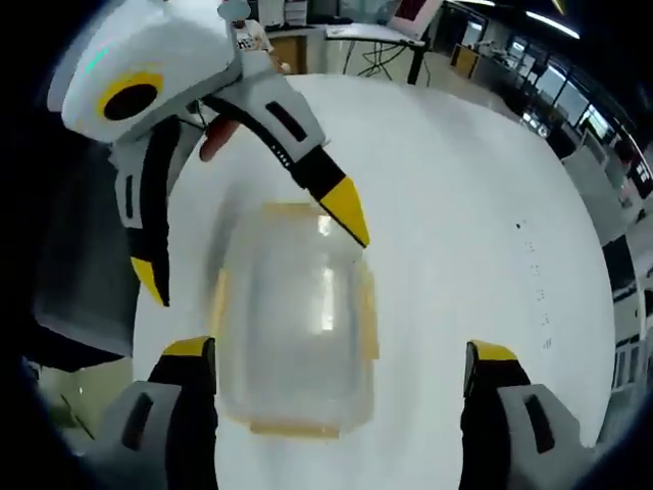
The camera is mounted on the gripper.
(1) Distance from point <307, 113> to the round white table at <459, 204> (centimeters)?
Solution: 27.5 centimeters.
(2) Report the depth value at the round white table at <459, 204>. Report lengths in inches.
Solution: 11.1 inches.
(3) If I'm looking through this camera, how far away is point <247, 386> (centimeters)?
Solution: 17.5 centimeters.
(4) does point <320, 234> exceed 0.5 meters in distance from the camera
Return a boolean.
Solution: False
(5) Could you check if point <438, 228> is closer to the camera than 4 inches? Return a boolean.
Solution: False
